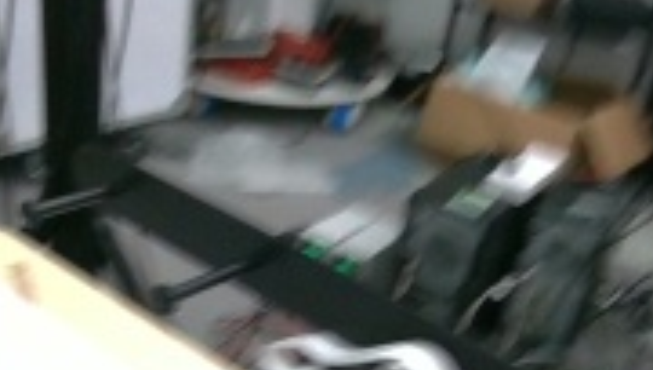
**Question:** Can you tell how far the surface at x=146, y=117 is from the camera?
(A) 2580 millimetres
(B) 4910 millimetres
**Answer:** A

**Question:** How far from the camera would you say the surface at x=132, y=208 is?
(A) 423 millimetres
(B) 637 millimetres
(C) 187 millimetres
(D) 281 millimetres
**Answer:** D

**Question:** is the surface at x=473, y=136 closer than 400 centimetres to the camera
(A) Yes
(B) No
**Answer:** A

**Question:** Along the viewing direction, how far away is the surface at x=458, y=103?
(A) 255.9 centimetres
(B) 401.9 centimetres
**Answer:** A

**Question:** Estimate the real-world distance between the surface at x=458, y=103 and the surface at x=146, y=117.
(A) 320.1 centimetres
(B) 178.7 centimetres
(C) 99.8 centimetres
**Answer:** C

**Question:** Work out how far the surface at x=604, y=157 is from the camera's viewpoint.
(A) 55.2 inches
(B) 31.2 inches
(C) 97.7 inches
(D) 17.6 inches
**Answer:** C

